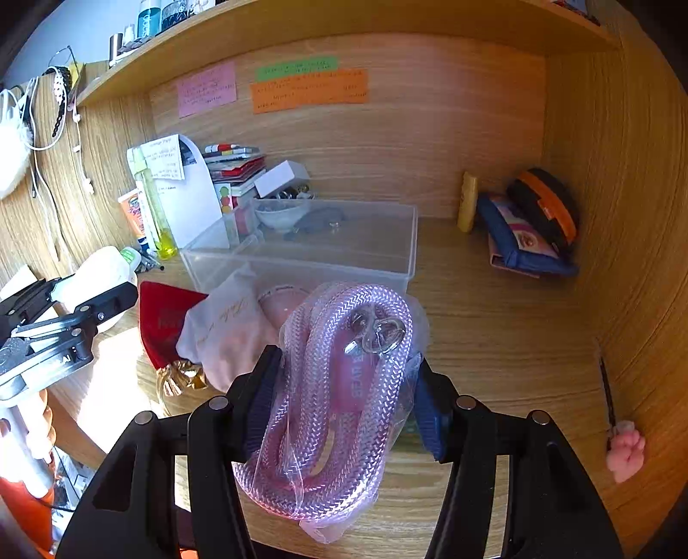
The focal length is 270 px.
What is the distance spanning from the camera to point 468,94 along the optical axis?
312 millimetres

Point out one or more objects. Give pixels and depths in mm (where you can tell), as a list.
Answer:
- dark blue pouch [516,241]: 279 mm
- red pouch [166,318]: 177 mm
- bagged pink braided rope [340,387]
- pale cloth bag [228,331]: 181 mm

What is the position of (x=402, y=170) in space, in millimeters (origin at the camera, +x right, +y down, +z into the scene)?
(109, -200, 423)

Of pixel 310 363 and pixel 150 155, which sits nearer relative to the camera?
pixel 310 363

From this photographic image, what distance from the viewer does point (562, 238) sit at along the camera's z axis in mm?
255

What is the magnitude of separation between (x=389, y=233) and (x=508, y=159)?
10.72 inches

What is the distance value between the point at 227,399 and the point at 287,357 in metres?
0.040

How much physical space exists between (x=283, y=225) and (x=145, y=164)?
0.273 metres

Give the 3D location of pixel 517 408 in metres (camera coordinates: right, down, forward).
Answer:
(0.154, 0.107, 0.175)

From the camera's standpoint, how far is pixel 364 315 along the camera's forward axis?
0.401ft

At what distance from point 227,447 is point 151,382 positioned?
237 mm

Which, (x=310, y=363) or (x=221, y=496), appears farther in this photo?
(x=310, y=363)

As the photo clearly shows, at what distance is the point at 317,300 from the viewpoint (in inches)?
5.18

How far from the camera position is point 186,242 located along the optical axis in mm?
439

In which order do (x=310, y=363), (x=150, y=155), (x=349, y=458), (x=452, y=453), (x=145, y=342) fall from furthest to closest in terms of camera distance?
(x=150, y=155) → (x=145, y=342) → (x=310, y=363) → (x=349, y=458) → (x=452, y=453)

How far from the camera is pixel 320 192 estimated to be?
1.559ft

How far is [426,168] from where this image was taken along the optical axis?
41.2cm

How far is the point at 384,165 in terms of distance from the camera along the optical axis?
1.393ft
